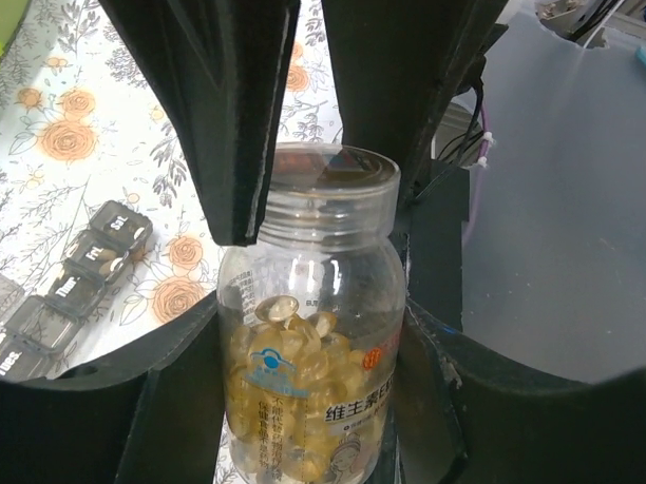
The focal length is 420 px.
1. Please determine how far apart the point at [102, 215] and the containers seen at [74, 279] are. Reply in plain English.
A straight line from the point at [102, 215] to the containers seen at [74, 279] would be 2.1in long.
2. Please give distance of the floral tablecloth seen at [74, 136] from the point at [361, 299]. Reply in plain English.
Taking depth into account, the floral tablecloth seen at [74, 136] and the point at [361, 299] are 13.8in apart.
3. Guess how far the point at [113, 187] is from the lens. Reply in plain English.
The point at [113, 187] sits 13.3in from the camera.
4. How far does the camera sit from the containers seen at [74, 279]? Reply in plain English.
Looking through the camera, the containers seen at [74, 279] is about 11.1in away.
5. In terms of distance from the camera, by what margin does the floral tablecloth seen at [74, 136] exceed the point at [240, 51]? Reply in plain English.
From the camera, the floral tablecloth seen at [74, 136] is more distant than the point at [240, 51] by 11.2in.
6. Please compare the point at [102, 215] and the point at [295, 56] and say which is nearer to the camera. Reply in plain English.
Between the point at [102, 215] and the point at [295, 56], the lens is nearest to the point at [102, 215].
